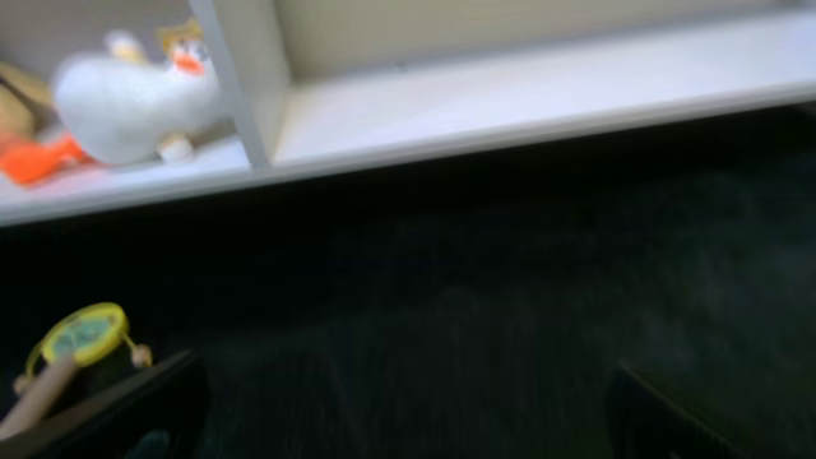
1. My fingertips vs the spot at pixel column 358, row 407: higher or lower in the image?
The fingertips are higher in the image.
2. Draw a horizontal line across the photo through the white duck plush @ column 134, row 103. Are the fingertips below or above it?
The fingertips appear below the white duck plush @ column 134, row 103 in the photo.
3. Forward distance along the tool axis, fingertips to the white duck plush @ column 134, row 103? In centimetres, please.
The white duck plush @ column 134, row 103 is 19.7 cm ahead.
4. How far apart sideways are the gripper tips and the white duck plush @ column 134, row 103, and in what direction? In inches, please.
7.6 in left, approximately.
